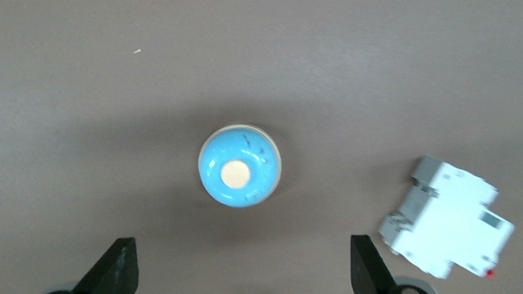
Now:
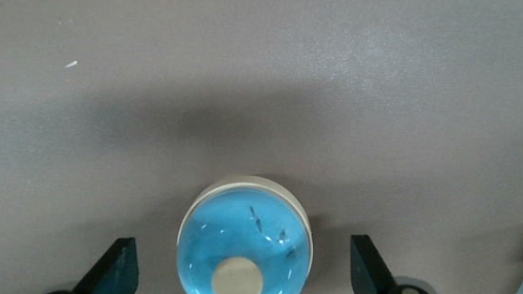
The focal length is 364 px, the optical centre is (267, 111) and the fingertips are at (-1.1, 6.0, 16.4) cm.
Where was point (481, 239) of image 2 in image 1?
[383, 167]
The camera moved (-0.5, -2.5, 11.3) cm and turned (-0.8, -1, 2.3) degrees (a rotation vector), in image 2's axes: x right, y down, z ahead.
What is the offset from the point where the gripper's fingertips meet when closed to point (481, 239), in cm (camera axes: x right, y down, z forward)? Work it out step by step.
Same point in image 1: (383, 167)
Lens distortion: small
With the camera's turn undone = (383, 167) rotated by (0.8, 1, -2.3) degrees = (392, 157)
Shift in x = 392 - 481 = -89 px
Pixels from centre = 392 - 267 = 125 px
Depth = (focal length * move right - pixels from centre * move ahead) / shift = (364 * (-0.5) - 125 * 11.3) / (-89) = (-182 - 1412.5) / (-89) = -1594.5 / (-89) = 17.9 cm
Right of the camera: about 10.7 cm
Down from the camera: about 6.4 cm
From the fingertips = (right, down, depth) - fingertips = (10.7, 6.4, 17.9) - (-1.1, 6.0, 16.4) = (11.8, 0.4, 1.5) cm
Between the fingers? no
